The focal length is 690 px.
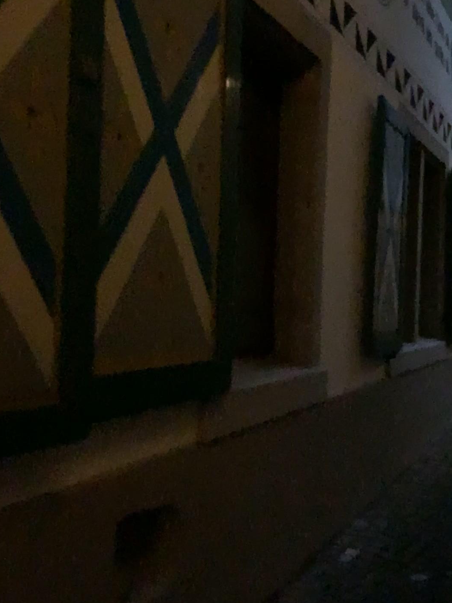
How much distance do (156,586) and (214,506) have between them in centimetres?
38

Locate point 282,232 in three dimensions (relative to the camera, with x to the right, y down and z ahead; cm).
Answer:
(28, -34, 345)

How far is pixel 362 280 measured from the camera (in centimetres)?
408

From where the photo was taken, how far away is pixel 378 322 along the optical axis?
4.36 m

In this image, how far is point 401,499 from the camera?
168 inches

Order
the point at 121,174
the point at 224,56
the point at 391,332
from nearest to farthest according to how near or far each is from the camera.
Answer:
the point at 121,174
the point at 224,56
the point at 391,332

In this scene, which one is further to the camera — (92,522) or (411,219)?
(411,219)

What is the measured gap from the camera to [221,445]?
2.57m

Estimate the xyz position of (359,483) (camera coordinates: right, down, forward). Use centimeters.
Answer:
(77, 105, 408)

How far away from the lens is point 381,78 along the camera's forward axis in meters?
4.34

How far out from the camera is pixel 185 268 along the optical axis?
2.22 m

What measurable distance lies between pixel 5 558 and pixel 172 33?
5.08ft

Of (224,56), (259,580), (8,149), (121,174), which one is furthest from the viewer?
(259,580)

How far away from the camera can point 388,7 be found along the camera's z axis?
451 centimetres

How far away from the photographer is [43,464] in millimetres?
1741

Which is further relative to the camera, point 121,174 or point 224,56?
point 224,56

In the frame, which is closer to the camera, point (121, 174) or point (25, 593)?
point (25, 593)

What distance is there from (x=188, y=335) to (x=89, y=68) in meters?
0.92

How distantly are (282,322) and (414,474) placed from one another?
1985 mm

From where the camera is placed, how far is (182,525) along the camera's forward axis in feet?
7.74

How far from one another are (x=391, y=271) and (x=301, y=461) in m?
1.70

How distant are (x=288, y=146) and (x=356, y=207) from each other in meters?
0.68

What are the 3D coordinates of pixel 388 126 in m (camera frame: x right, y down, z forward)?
(1.04, -1.12, 4.39)
